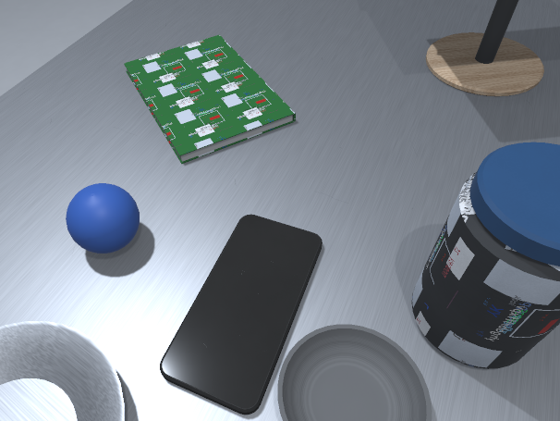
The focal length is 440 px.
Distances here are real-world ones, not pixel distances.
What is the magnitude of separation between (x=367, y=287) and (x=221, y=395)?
135 mm

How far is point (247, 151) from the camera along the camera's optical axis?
0.44 m

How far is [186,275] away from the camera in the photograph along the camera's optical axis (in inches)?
13.59

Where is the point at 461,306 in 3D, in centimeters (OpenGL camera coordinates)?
(10.4, -5.5, -26.3)

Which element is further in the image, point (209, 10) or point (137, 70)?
point (209, 10)

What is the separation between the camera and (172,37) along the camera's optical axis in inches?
23.03

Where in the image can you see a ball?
(103, 218)

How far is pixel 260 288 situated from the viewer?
1.082 ft

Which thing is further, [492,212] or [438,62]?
[438,62]

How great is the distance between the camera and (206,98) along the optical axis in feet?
1.56

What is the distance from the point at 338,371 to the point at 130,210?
0.631 feet

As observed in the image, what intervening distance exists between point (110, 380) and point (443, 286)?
0.701ft

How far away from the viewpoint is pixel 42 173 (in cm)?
41.7

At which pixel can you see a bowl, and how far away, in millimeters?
(354, 402), 283 millimeters

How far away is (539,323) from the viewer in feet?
0.81

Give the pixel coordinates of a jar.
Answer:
[517, 253]

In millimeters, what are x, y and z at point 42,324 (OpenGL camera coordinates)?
(-165, -79, -293)

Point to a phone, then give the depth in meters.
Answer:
(243, 314), 0.316 meters

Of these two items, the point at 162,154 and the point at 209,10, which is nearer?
the point at 162,154

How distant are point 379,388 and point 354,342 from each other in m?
0.03

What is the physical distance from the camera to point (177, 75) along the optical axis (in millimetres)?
506
